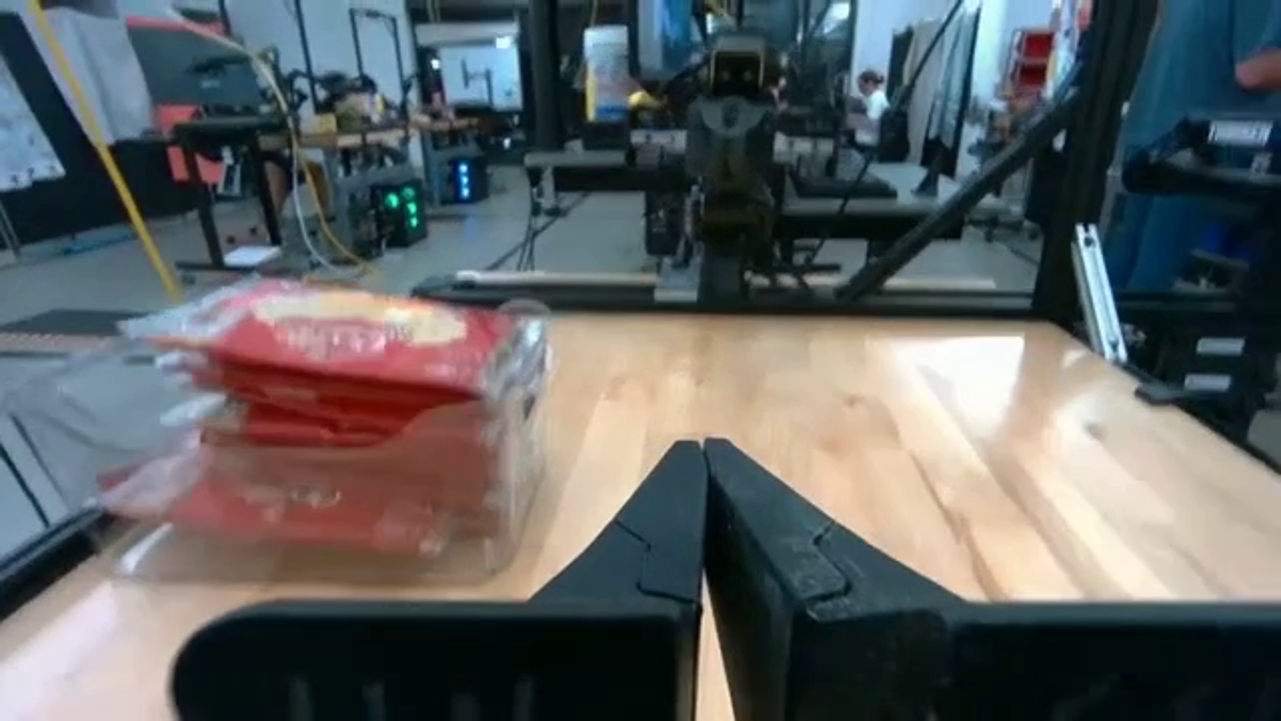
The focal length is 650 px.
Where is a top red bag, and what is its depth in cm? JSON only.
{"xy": [327, 333], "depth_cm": 32.7}
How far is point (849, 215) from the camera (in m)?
1.02
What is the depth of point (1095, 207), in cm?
66.7
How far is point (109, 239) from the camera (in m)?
4.67
